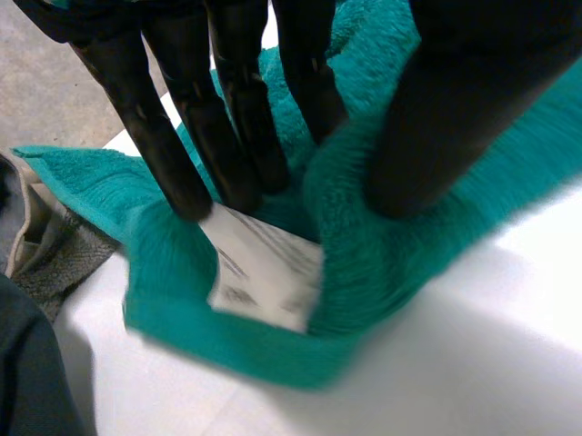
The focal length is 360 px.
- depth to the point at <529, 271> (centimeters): 11.5
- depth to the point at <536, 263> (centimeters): 11.6
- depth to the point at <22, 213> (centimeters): 19.3
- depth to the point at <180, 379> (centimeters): 14.5
